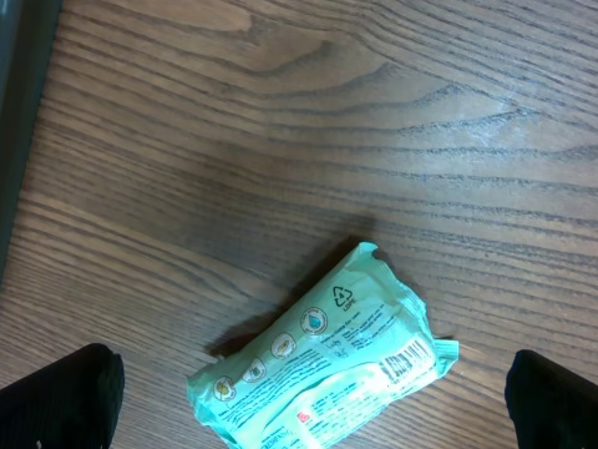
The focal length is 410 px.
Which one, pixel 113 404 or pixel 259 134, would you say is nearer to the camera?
pixel 113 404

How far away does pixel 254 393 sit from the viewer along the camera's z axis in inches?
7.79

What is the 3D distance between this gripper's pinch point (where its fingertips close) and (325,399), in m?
0.120

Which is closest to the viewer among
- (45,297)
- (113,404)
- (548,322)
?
(113,404)

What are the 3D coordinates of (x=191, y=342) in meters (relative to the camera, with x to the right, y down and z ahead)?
(-0.061, 0.067, 0.231)

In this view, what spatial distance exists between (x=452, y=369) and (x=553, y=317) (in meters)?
0.058

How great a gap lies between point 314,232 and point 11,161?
15.9 centimetres

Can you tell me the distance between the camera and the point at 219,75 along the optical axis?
199 mm

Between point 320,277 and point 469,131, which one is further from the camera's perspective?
point 320,277

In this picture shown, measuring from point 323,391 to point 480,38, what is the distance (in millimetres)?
183

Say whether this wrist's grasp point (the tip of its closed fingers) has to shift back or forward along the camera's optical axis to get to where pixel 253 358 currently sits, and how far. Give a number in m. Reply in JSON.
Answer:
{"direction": "forward", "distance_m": 0.097}

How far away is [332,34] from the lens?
0.189 meters

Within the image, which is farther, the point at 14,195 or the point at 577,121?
the point at 14,195

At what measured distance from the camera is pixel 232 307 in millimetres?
223

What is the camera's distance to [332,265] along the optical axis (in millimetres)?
211

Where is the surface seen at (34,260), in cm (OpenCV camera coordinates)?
(-15.1, 2.0, 23.3)

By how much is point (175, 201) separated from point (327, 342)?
10.7 cm

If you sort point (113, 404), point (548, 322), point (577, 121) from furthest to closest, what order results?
point (548, 322) → point (577, 121) → point (113, 404)

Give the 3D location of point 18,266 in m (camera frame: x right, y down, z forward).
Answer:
(-0.162, 0.024, 0.235)

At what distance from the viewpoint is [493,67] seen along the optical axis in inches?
7.19

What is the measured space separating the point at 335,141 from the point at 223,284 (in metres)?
0.097

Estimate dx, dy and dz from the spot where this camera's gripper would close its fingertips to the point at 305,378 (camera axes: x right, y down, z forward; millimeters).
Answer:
(2, 41, 102)

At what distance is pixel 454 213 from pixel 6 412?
0.605 ft

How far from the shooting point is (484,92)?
0.185 metres

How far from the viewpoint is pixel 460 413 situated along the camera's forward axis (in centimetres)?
21.9

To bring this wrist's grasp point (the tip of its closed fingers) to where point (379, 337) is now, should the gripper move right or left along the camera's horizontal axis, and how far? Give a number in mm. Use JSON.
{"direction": "right", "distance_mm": 36}

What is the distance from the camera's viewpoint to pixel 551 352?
0.674 feet
